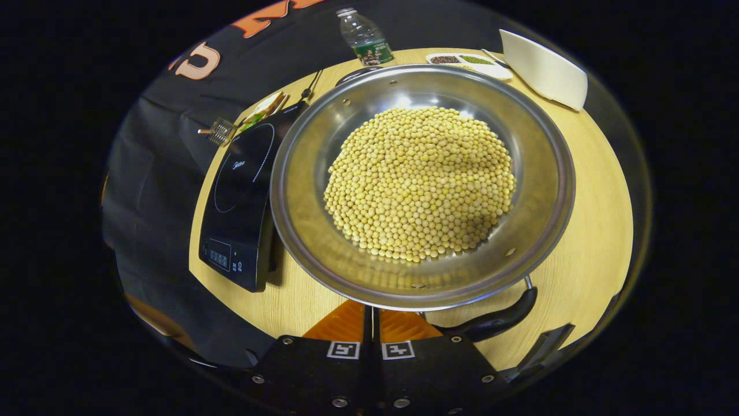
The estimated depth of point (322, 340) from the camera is 6 centimeters.
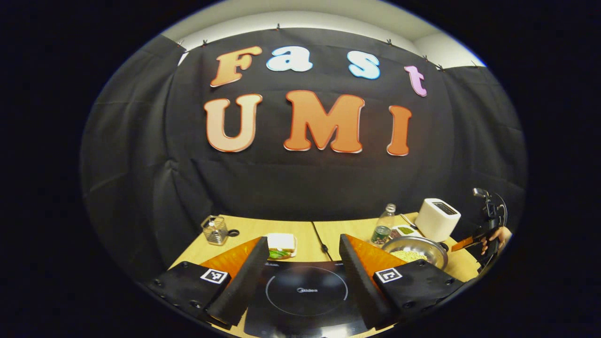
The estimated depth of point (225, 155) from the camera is 69 centimeters.
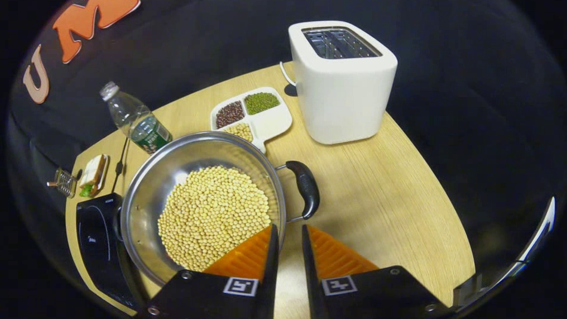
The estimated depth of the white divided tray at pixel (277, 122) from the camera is 34 centimeters.
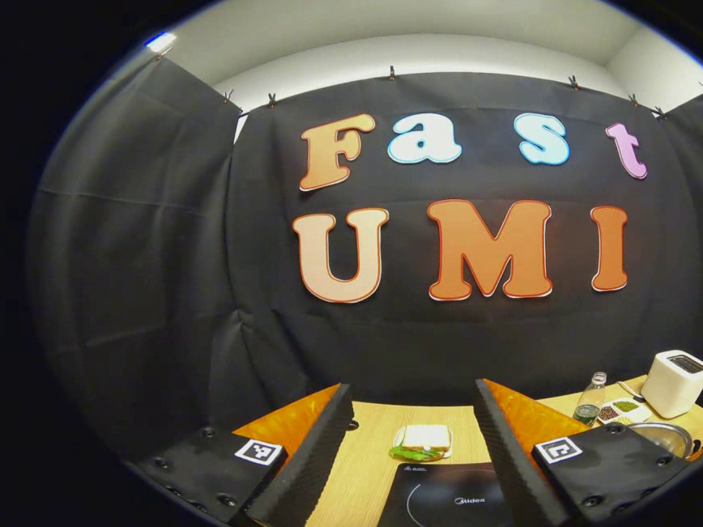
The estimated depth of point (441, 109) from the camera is 72 centimeters.
